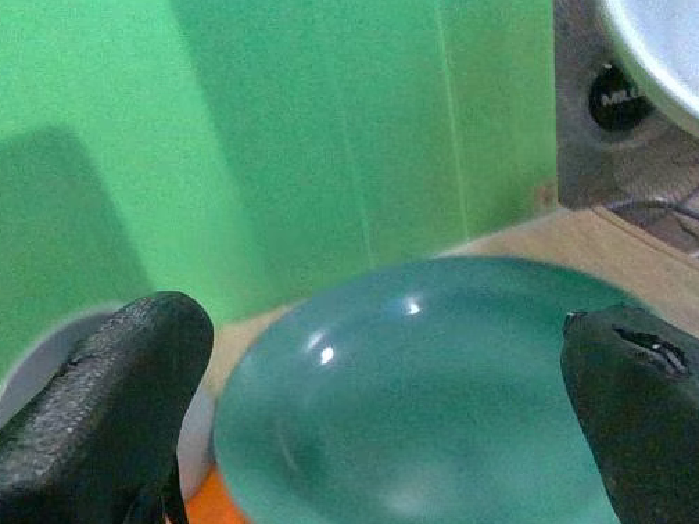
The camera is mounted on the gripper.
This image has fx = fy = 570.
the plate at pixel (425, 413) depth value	11.1 inches
